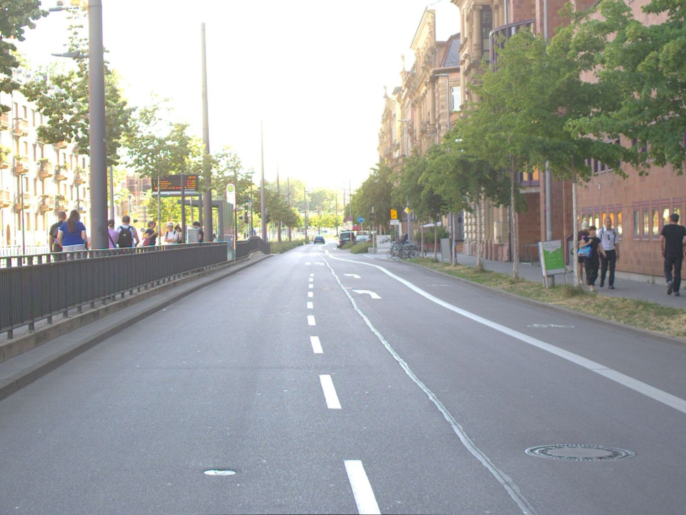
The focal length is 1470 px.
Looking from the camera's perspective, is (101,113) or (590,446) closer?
(590,446)

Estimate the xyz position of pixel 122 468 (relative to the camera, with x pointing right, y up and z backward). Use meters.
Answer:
(-1.48, -1.40, -9.83)

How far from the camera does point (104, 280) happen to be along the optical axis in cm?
2418

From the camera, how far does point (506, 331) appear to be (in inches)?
925

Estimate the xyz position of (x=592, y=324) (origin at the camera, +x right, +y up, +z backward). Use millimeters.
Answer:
(4378, -1159, -25827)

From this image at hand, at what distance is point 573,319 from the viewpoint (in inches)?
1073

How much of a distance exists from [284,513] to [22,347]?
883cm

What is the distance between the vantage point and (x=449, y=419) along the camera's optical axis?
41.0ft

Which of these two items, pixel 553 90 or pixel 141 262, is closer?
pixel 141 262

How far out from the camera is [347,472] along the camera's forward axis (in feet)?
31.7

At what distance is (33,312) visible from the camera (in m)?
17.8

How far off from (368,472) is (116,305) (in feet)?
53.9

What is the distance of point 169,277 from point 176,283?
1654 millimetres

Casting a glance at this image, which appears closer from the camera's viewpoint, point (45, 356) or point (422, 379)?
point (422, 379)

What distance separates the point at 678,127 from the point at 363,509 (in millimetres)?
16016

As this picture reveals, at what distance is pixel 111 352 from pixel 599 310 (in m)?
12.3

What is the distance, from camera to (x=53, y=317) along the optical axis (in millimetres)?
19155

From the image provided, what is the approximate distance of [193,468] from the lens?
9.63 meters

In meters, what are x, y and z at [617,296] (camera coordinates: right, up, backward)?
(5.96, -0.85, -32.03)

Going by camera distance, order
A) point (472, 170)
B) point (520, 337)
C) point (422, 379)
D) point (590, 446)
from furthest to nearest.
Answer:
point (472, 170)
point (520, 337)
point (422, 379)
point (590, 446)

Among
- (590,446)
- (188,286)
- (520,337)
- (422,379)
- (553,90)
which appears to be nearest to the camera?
(590,446)

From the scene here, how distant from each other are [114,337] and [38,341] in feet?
10.6

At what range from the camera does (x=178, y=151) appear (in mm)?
42890
